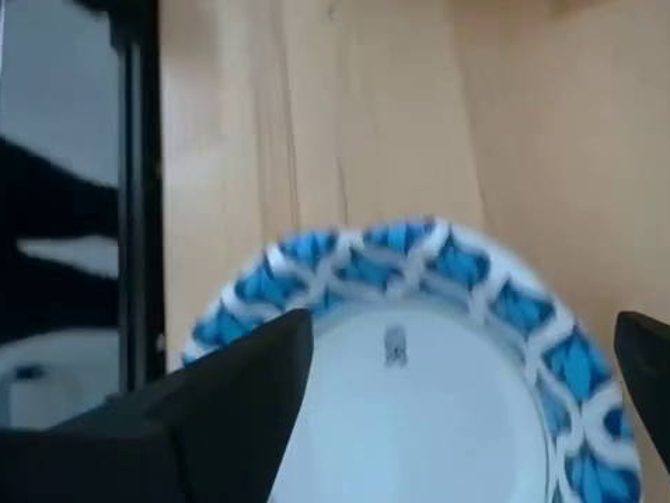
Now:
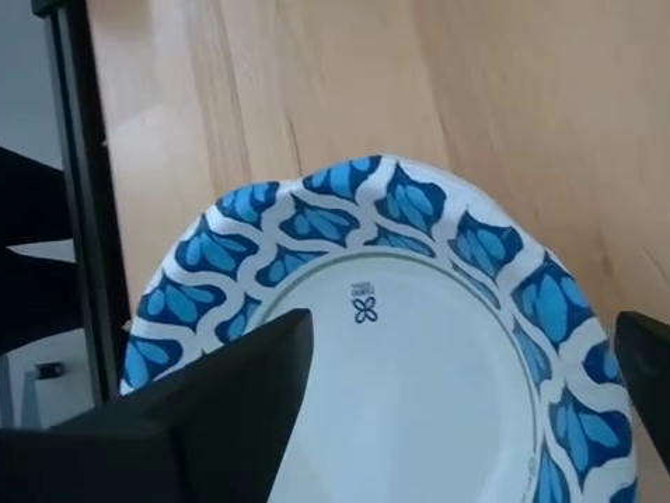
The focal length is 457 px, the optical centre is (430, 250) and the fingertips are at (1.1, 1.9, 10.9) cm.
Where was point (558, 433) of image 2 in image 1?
[573, 482]
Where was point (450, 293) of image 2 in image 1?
[478, 347]
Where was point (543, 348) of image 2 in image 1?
[564, 400]
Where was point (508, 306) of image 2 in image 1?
[534, 363]
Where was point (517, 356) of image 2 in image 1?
[537, 412]
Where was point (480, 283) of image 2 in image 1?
[509, 341]
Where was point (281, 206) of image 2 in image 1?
[338, 255]
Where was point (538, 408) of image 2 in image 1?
[553, 458]
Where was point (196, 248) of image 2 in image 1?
[255, 283]
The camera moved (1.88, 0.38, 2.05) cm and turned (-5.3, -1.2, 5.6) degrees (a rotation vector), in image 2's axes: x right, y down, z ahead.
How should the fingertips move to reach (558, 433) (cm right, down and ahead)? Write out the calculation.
In image 1: (573, 482)
Lens distortion: small
Corrected for the turn = (573, 482) rotated by (5.3, 1.2, -5.6) degrees = (597, 418)
Shift in x = 597 - 558 = 39 px
Pixels from centre = 597 - 430 = 167 px
Depth = (focal length × move right - pixels from centre × move ahead) / shift = (457 × 1.88 - 167 × 2.05) / 39 = (859.16 - 342.35) / 39 = 516.81 / 39 = 13.3 cm
Right of the camera = (x - centre x) × depth / focal length = (558 - 430) × 13.3 / 457 = 3.7 cm
Down from the camera = (y - centre y) × depth / focal length = (433 - 250) × 13.3 / 457 = 5.3 cm
From the fingertips = (right, down, depth) - fingertips = (3.7, 5.3, 13.3) - (1.1, 1.9, 10.9) = (2.6, 3.4, 2.4) cm
Between the fingers? no
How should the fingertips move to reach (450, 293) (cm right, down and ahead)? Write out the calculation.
In image 1: (478, 347)
Lens distortion: small
Corrected for the turn = (478, 347) rotated by (5.3, 1.2, -5.6) degrees = (494, 298)
Shift in x = 494 - 450 = 44 px
Pixels from centre = 494 - 430 = 64 px
Depth = (focal length × move right - pixels from centre × move ahead) / shift = (457 × 1.88 - 64 × 2.05) / 44 = (859.16 - 131.2) / 44 = 727.96 / 44 = 16.5 cm
Right of the camera = (x - centre x) × depth / focal length = (450 - 430) × 16.5 / 457 = 0.7 cm
Down from the camera = (y - centre y) × depth / focal length = (293 - 250) × 16.5 / 457 = 1.6 cm
From the fingertips = (right, down, depth) - fingertips = (0.7, 1.6, 16.5) - (1.1, 1.9, 10.9) = (-0.4, -0.3, 5.6) cm
Between the fingers? no
